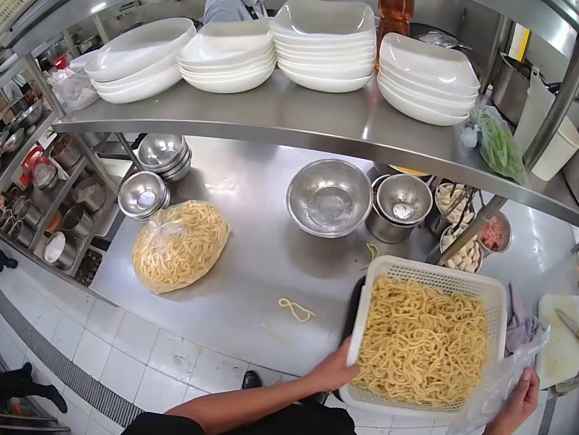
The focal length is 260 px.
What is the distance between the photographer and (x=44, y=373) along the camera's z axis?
105.6cm

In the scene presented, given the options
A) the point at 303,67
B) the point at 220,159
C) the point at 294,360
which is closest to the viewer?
the point at 303,67

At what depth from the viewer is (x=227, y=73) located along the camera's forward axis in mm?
346

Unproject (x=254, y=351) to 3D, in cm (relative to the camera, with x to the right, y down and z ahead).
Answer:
(-8.1, 34.2, 60.8)

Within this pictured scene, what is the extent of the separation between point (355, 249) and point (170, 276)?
518 mm

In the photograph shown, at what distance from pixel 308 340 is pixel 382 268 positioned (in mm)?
251

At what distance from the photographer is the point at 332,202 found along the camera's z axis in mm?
780

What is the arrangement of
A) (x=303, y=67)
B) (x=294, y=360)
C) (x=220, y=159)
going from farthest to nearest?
(x=220, y=159) → (x=294, y=360) → (x=303, y=67)

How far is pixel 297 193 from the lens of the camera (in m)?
0.753

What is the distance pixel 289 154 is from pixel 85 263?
1579mm

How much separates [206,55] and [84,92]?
1.084ft

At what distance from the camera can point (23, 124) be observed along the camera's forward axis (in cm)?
65.7

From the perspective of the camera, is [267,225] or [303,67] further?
[267,225]

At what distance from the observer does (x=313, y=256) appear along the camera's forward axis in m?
0.742

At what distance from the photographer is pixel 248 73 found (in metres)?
0.355

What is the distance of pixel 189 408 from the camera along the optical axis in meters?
0.322

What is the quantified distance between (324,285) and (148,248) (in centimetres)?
47.5

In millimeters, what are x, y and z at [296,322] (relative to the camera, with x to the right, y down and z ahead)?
(23, 267, 635)

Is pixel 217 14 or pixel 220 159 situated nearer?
pixel 217 14

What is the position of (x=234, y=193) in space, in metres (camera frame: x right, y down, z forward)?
(-0.184, -0.081, 0.870)

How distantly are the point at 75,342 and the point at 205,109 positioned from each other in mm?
2041

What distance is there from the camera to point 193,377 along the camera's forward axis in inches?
49.12

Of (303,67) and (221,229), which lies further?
(221,229)
